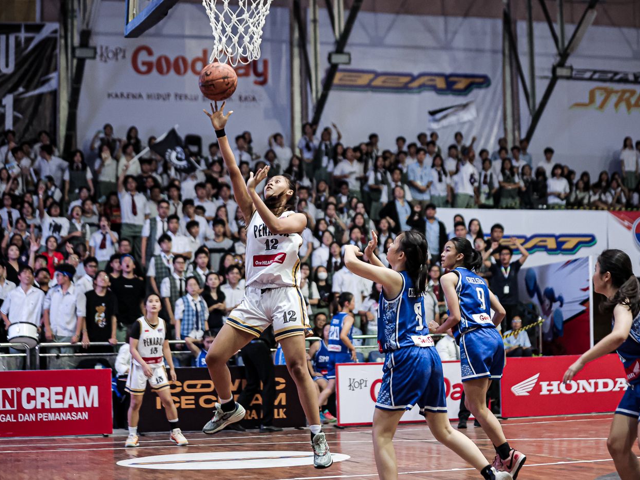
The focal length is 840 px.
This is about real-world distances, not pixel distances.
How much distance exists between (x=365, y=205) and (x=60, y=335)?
735 cm

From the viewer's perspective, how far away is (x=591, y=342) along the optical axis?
15.2 metres

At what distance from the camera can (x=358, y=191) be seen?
18085mm

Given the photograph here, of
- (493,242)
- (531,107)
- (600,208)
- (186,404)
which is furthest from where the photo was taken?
(531,107)

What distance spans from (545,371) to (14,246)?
351 inches

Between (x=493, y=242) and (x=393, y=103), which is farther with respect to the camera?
(x=393, y=103)

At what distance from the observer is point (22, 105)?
19.7m

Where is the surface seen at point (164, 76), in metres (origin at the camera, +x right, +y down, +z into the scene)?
(-3.85, -4.05, 20.77)

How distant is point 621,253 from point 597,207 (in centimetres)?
1460

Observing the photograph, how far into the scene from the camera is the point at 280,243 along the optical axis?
21.7ft

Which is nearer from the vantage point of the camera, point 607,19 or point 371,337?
point 371,337

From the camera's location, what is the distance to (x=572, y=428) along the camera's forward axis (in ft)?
38.3

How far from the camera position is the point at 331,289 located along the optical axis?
15.1m

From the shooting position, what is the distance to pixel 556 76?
21.4 m

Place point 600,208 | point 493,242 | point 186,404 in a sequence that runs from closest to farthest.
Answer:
point 186,404
point 493,242
point 600,208

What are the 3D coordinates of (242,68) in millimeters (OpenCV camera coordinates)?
(-1958, -4322, 21197)

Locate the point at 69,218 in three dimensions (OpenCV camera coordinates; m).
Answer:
(-4.51, -0.38, 15.14)

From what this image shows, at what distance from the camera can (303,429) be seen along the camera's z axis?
12402mm

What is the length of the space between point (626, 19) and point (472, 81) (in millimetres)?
5137

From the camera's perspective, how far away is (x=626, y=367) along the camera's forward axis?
5.53 metres

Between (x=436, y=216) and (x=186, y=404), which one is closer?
(x=186, y=404)

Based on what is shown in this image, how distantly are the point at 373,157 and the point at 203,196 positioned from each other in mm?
4549

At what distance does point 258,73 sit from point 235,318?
15767 mm
